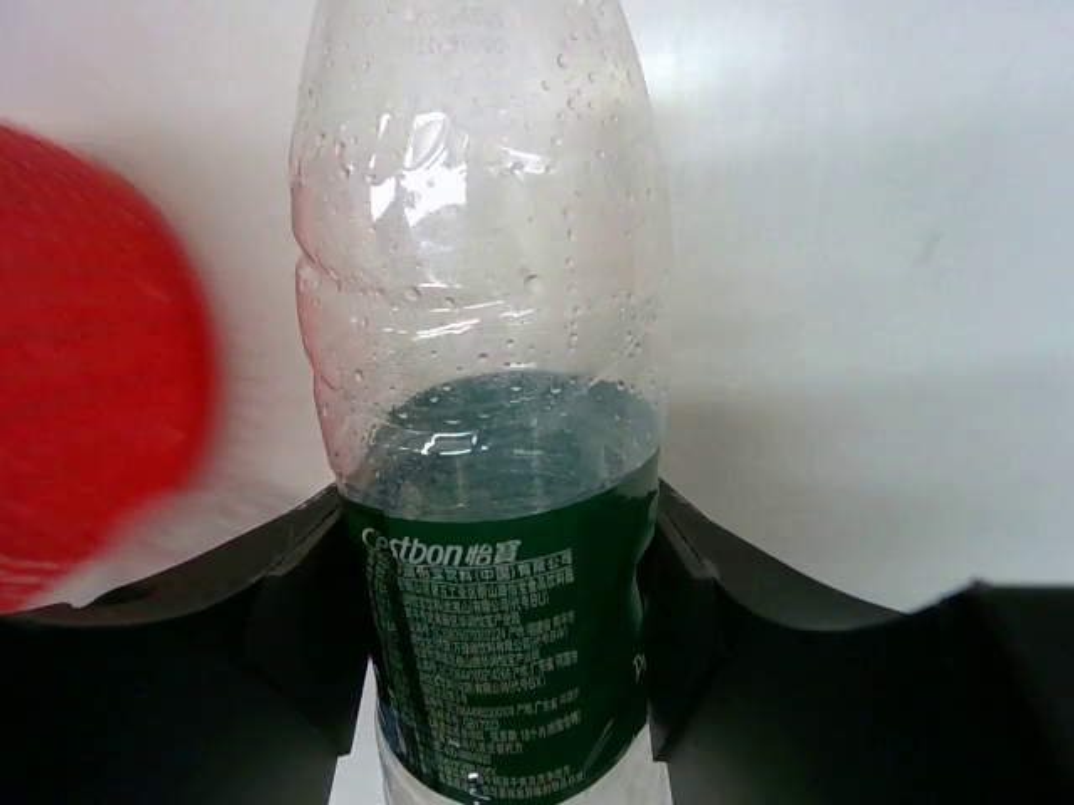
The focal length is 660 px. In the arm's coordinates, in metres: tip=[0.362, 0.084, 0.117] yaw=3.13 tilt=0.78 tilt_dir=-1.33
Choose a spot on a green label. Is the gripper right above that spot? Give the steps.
Green label: at (509, 658)
Where the gripper would land: (588, 418)
Gap right in the image ~ 0.015 m (measured parallel to the ground, though from here the point appears left of the landing spot)
Gap up in the image ~ -0.013 m
Image right, in the arm's axes = (cos(yaw), sin(yaw)) = (cos(3.13), sin(3.13)) = (-1.000, 0.012)
Image up, in the arm's axes = (-sin(yaw), cos(yaw)) = (-0.012, -1.000)
Move = gap right * image right + gap up * image up = 0.015 * (-1.000, 0.012) + (-0.013) * (-0.012, -1.000) = (-0.015, 0.013) m
Target = tip + move = (0.362, 0.084) + (-0.015, 0.013) = (0.347, 0.097) m
Length of the move = sqrt((-0.015)**2 + 0.013**2) = 0.01985 m
Lined up (within 0.02 m)? 0.01985 < 0.02, so yes
